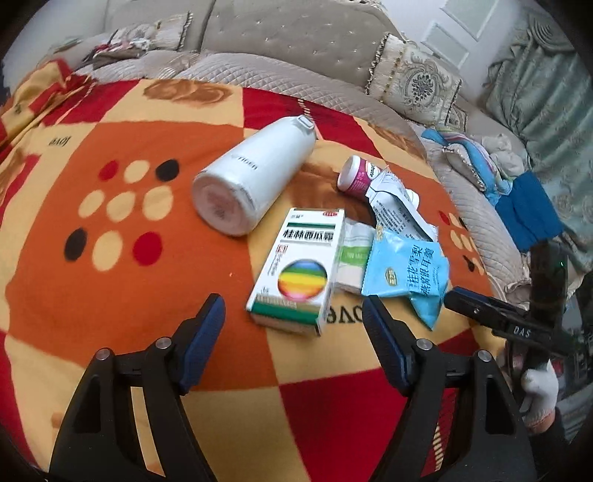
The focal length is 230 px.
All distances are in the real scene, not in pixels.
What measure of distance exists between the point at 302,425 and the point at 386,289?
0.439ft

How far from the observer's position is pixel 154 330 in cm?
13.5

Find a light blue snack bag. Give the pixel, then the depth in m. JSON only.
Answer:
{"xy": [408, 274], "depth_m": 0.200}

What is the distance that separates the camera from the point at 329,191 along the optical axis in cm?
28.2

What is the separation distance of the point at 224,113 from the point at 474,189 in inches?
47.17

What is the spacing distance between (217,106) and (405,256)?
1.230ft

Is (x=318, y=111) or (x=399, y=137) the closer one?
(x=318, y=111)

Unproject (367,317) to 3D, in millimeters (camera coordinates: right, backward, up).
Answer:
(37, -107, -38)

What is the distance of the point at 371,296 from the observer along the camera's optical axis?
0.358 ft

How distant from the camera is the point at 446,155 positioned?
39.95 inches

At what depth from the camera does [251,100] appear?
380 mm

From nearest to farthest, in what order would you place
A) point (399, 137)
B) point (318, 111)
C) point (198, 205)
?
point (198, 205), point (318, 111), point (399, 137)

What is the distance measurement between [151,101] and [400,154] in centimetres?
52.5

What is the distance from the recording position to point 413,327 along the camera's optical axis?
206 millimetres

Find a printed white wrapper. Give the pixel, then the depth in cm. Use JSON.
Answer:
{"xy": [398, 208], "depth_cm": 22.7}

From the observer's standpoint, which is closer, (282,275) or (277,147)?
(282,275)

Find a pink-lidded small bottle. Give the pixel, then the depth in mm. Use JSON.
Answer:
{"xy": [354, 174], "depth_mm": 255}

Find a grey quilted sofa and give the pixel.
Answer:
[282, 41]

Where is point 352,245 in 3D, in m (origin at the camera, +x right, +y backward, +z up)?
(0.056, -0.213, -0.003)

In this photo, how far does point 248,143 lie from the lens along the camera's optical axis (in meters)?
0.188

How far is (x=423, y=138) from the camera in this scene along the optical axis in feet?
3.956

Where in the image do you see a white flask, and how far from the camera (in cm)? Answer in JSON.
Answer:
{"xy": [256, 178], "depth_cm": 16.9}

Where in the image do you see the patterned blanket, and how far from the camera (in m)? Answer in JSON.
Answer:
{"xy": [122, 293], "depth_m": 0.140}
